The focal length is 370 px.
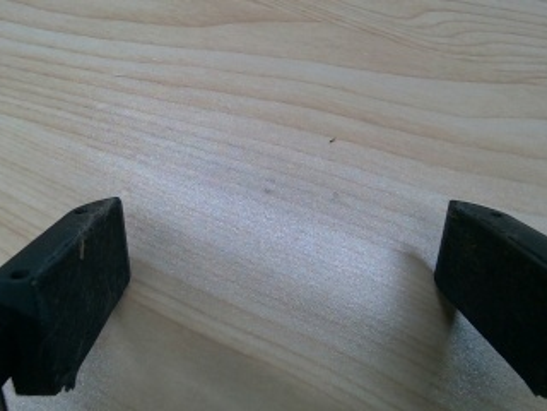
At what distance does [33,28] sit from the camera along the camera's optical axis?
0.452 ft

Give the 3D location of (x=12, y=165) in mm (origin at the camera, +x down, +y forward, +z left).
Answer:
(-12, 110, 81)

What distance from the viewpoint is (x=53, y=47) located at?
5.27 inches

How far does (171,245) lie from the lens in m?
0.10

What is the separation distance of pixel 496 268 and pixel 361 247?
37 millimetres

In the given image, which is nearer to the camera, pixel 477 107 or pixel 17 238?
pixel 17 238

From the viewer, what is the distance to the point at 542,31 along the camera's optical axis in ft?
0.50

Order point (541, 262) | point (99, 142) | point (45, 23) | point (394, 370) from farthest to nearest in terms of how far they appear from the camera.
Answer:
1. point (45, 23)
2. point (99, 142)
3. point (394, 370)
4. point (541, 262)

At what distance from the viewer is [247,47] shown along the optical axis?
5.46 inches

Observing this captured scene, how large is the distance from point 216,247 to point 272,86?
0.06 meters

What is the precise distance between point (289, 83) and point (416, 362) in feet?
0.31

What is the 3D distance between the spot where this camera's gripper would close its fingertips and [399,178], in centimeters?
3.9

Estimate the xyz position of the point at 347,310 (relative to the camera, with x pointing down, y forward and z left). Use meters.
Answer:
(0.027, 0.097, -0.019)

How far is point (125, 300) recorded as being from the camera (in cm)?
9.4

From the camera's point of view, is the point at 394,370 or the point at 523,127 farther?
the point at 523,127

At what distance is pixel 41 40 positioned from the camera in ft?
0.44

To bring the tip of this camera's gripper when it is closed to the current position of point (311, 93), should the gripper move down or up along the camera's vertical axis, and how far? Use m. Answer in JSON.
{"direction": "up", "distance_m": 0.045}

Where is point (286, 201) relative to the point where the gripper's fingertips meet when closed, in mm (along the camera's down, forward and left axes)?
(-8, -2, -1)

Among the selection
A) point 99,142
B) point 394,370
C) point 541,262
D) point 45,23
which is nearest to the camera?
point 541,262

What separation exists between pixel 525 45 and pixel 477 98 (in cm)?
3.7

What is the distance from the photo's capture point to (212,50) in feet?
0.45

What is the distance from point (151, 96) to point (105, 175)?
0.03 m

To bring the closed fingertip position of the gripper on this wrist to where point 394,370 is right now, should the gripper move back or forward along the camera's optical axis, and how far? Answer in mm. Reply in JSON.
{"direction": "back", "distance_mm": 22}

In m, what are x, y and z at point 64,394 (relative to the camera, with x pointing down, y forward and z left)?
(0.044, 0.084, 0.049)

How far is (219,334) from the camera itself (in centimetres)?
9.2

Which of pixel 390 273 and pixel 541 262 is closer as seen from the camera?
pixel 541 262

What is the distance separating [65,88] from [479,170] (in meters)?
0.14
